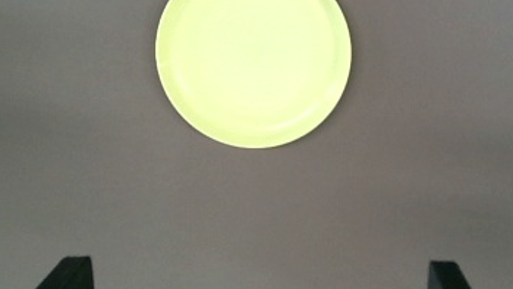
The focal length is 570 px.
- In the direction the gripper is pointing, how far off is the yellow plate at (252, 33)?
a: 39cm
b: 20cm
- a
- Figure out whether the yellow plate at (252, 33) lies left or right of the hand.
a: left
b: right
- a
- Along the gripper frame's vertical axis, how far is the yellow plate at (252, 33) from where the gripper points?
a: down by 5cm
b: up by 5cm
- b
